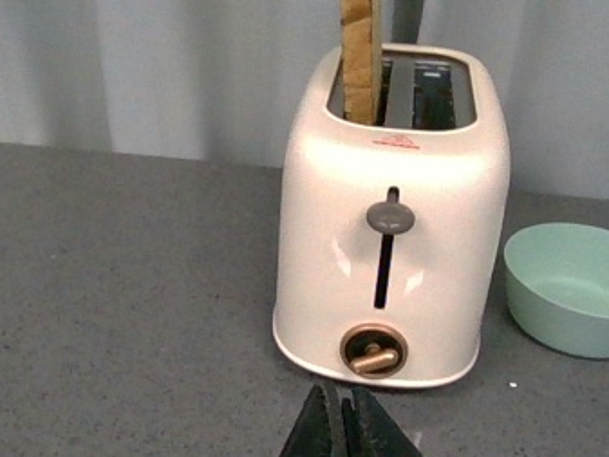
depth reading for the point at x=499, y=58	662 mm
estimated depth of the point at x=197, y=363	469 mm
the point at x=163, y=392 vs the point at x=539, y=212 nearer	The point at x=163, y=392
proximity winner the point at x=308, y=161 vs the point at x=4, y=64	The point at x=308, y=161
the point at x=145, y=360 range from camera	469 mm
3D dist the point at x=499, y=58 to the point at x=308, y=161	345 mm
